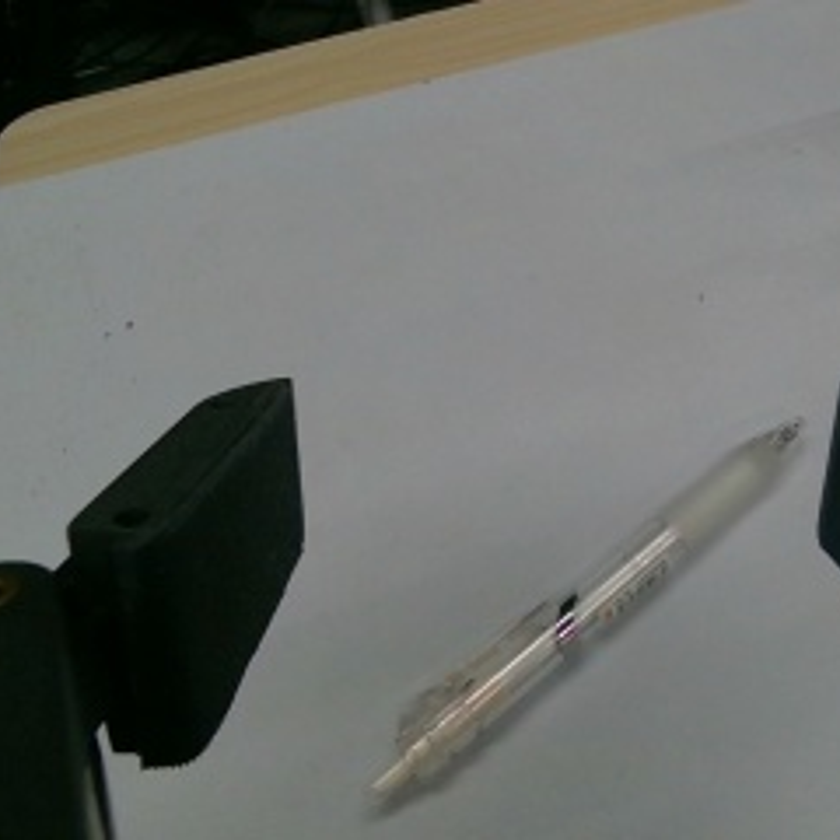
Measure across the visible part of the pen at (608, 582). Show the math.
Physical size ≈ 14.2 cm
Edge pixels: (396, 760), (801, 421)
Apparent size = √((801 - 396)² + (760 - 421)²) = 528 px
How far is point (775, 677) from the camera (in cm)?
18.3
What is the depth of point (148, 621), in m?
0.069
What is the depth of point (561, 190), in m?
0.294
